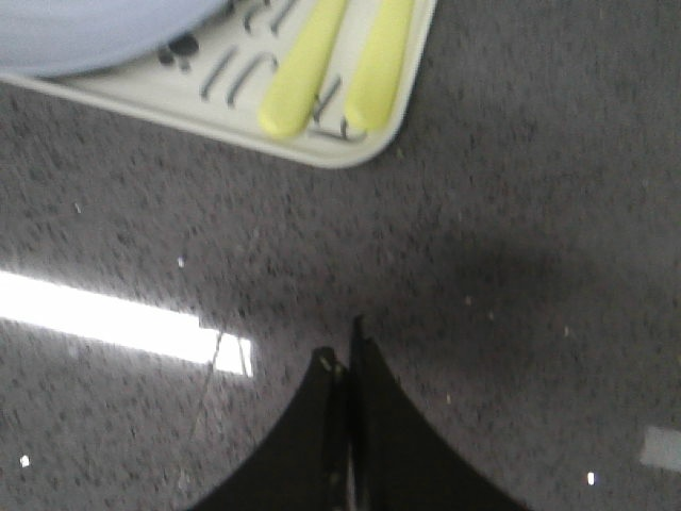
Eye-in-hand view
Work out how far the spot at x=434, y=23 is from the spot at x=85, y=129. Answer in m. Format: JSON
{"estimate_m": 0.170}
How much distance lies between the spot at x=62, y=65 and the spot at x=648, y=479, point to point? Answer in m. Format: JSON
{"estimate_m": 0.342}
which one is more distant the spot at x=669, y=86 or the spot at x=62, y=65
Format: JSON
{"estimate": "spot at x=669, y=86"}
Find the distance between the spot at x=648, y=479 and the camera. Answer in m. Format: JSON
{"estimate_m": 0.267}
